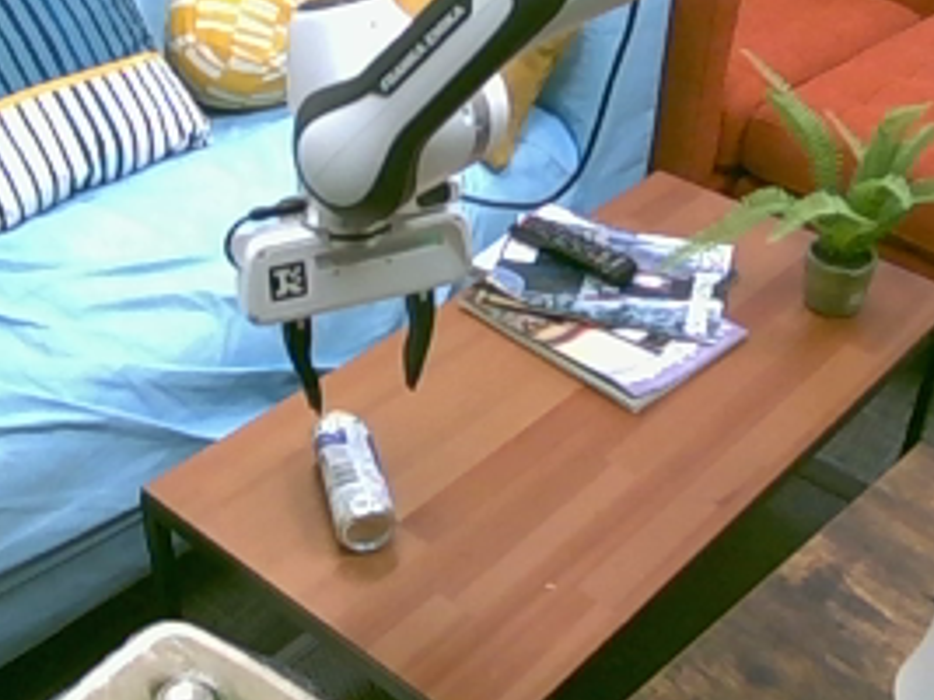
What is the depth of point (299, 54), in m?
1.042
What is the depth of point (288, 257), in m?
1.111
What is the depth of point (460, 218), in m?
1.146
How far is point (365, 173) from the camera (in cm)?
93.9
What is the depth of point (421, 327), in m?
1.194
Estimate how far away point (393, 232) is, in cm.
113.5
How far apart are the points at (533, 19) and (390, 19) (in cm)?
20.8
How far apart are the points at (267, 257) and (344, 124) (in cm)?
20.0
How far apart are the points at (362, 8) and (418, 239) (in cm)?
20.8
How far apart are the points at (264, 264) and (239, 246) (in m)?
0.024
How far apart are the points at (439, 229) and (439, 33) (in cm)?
29.1
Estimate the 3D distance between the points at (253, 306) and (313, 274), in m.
0.054
